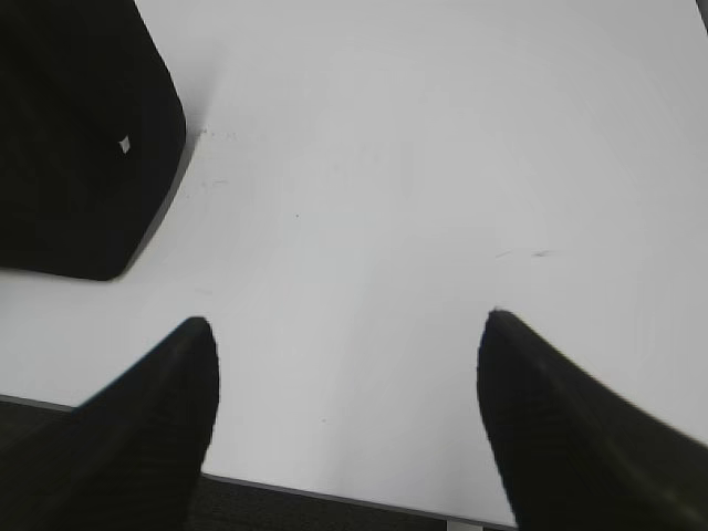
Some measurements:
(1) The bag located at (x=79, y=144) closer than 20 cm to the lens? Reply YES or NO.
Solution: NO.
(2) Depth check: which is nearer the camera, the point at (x=118, y=458) or the point at (x=630, y=308)? Use a full sentence.
Solution: For the point at (x=118, y=458) versus the point at (x=630, y=308), closer to the camera is the point at (x=118, y=458).
(3) Distance of the bag located at (x=79, y=144) relative to the point at (x=339, y=433)? A rough figure will do. Use a full sentence.
Solution: The distance of the point at (x=339, y=433) from the bag located at (x=79, y=144) is about 21 cm.
(4) Looking at this photo, what's the depth of the point at (x=179, y=70)? A rough figure will do. Use a full sentence.
Solution: Along the camera's viewing axis, the point at (x=179, y=70) is 48 cm out.
(5) Which is the closer of the two, the point at (x=115, y=28) or the point at (x=266, y=66)? Use a full sentence.
Solution: Of the point at (x=115, y=28) and the point at (x=266, y=66), the one in front from the camera's view is the point at (x=115, y=28).
(6) Which is more close to camera, the point at (x=419, y=128) or the point at (x=339, y=433)? Use a full sentence.
Solution: Depth-wise, of the point at (x=419, y=128) and the point at (x=339, y=433), the nearer is the point at (x=339, y=433).
